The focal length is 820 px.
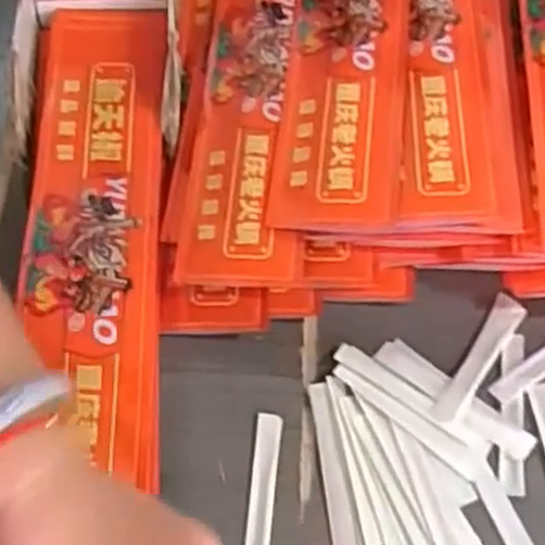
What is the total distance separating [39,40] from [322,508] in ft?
1.197

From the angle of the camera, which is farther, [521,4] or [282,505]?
[521,4]

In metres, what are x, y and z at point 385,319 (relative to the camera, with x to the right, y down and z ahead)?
(0.066, 0.027, 0.488)

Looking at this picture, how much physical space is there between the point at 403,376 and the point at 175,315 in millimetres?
136

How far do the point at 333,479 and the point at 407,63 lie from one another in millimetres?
251

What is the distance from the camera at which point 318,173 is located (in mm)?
475

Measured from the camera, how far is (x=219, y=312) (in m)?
0.476

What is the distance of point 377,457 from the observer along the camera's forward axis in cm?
45.6

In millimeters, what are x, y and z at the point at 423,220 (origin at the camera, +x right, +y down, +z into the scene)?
(83, -29, 458)

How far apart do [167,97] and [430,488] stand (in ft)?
0.905

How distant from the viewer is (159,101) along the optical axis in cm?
51.2

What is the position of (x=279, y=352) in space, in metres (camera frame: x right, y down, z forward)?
(0.003, 0.046, 0.479)

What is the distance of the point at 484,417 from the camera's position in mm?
465

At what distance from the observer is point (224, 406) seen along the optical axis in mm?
465

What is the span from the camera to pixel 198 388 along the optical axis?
470 millimetres

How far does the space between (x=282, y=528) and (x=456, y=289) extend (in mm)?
172

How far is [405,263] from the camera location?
0.491 meters

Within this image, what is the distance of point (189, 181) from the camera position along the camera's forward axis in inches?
19.57

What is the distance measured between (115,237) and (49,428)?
154 mm
